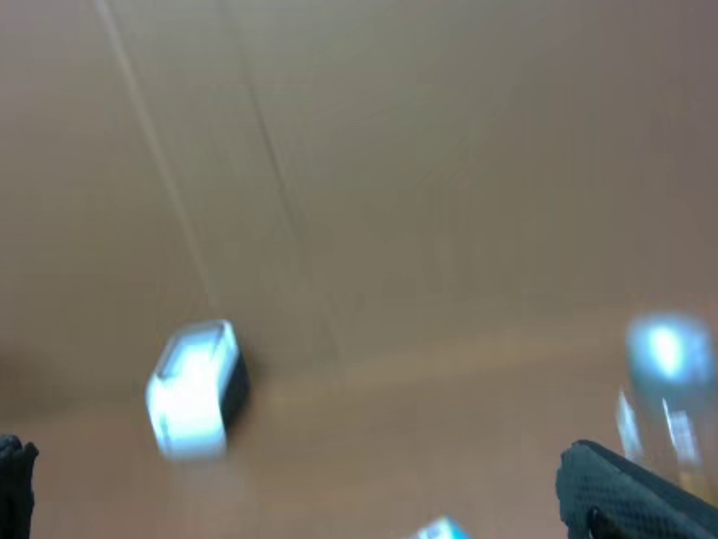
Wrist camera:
Who's closer to the camera, pixel (88, 282) or pixel (507, 487)?
Answer:
pixel (507, 487)
What is the direct line distance between pixel (134, 147) and pixel (36, 337)?
Answer:
34.4 centimeters
I'd like the distance from the camera to pixel (134, 147).
Answer:
62.8 centimeters
Work out how far pixel (661, 328) is from the camera's viewpoint.
Answer:
23.0 centimeters
Calculate the distance from pixel (627, 83) to pixel (88, 282).
Answer:
68.3 centimeters
What's the camera depth reading for pixel (118, 220)?
Answer:
66.2 centimeters
